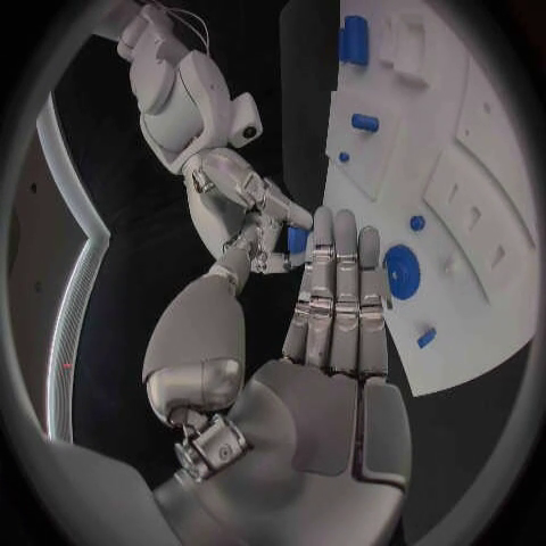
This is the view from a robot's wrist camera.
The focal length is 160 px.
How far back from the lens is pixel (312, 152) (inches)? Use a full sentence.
The estimated depth of pixel (312, 152) from the camera is 15.5 in.
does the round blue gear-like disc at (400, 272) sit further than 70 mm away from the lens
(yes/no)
yes
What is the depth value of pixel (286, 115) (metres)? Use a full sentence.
The depth of pixel (286, 115) is 0.490 m.
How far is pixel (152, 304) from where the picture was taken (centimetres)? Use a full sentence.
Looking through the camera, pixel (152, 304) is about 74.0 cm away.
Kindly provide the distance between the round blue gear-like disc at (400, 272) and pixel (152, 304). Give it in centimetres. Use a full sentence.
The vector from the round blue gear-like disc at (400, 272) to pixel (152, 304) has a length of 107.2 cm.
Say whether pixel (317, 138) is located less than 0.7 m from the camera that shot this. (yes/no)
yes
